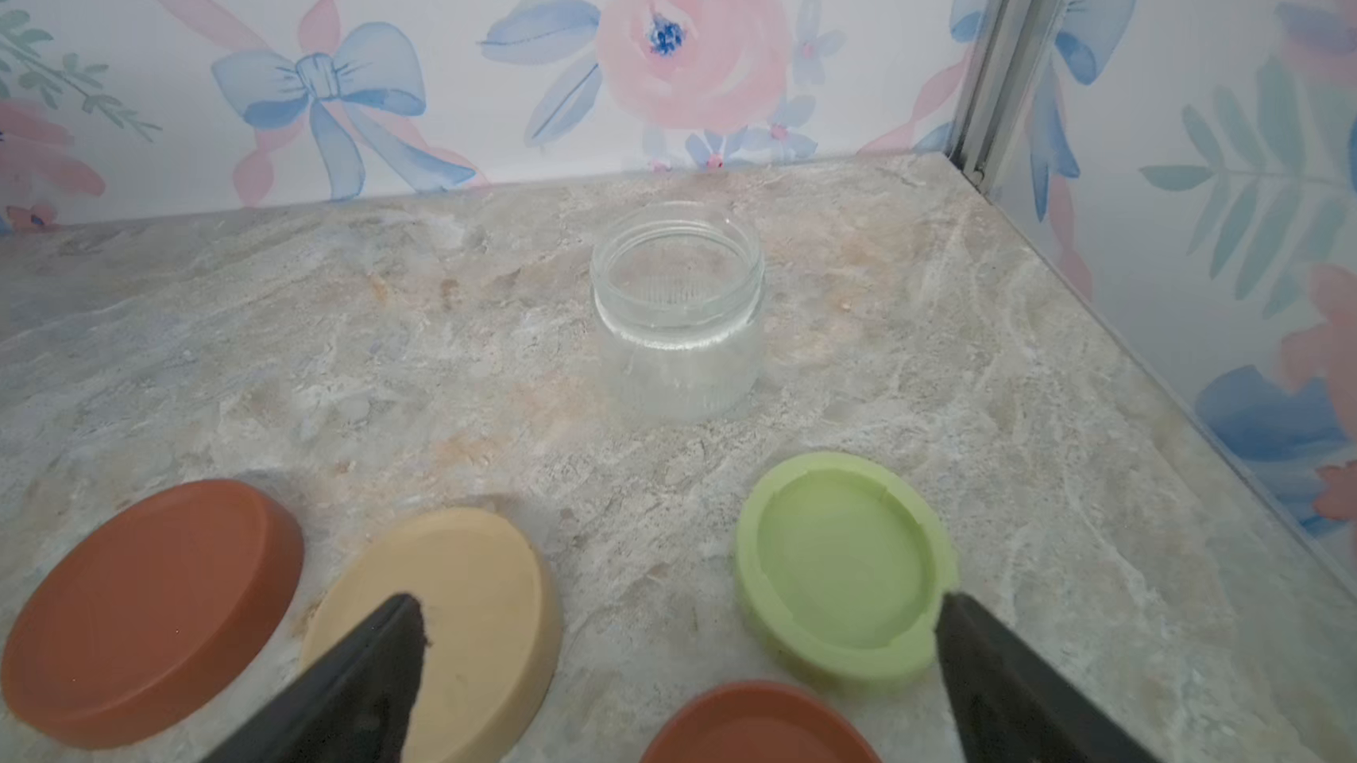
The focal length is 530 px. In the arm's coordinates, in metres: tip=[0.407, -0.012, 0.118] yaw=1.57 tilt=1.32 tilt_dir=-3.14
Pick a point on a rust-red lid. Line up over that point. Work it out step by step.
Rust-red lid: pixel (158, 609)
Spot straight below the gripper: (702, 761)
Error right in the picture ≈ -0.194 m
Error up in the picture ≈ 0.042 m
Picture right, in the arm's axes = (cos(yaw), sin(yaw)) = (cos(1.57), sin(1.57)) = (0.001, 1.000)
Picture up, in the arm's axes = (-sin(yaw), cos(yaw)) = (-1.000, 0.001)
Move = error right × picture right + error up × picture up = -0.194 × (0.001, 1.000) + 0.042 × (-1.000, 0.001) = (-0.042, -0.194) m
Goal = tip + move = (0.407, -0.012) + (-0.042, -0.194) = (0.365, -0.206) m
Distance to move = √((-0.042)² + (-0.194)²) = 0.198 m
Lined up before moving (within 0.02 m)? 0.198 ≥ 0.02, so no
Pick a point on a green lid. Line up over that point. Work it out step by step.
Green lid: pixel (846, 555)
Spot straight below the gripper: (702, 761)
Error right in the picture ≈ 0.055 m
Error up in the picture ≈ 0.059 m
Picture right, in the arm's axes = (cos(yaw), sin(yaw)) = (cos(1.57), sin(1.57)) = (0.001, 1.000)
Picture up, in the arm's axes = (-sin(yaw), cos(yaw)) = (-1.000, 0.001)
Move = error right × picture right + error up × picture up = 0.055 × (0.001, 1.000) + 0.059 × (-1.000, 0.001) = (-0.059, 0.055) m
Goal = tip + move = (0.407, -0.012) + (-0.059, 0.055) = (0.348, 0.043) m
Distance to move = √((-0.059)² + 0.055²) = 0.081 m
Lined up before moving (within 0.02 m)? 0.081 ≥ 0.02, so no
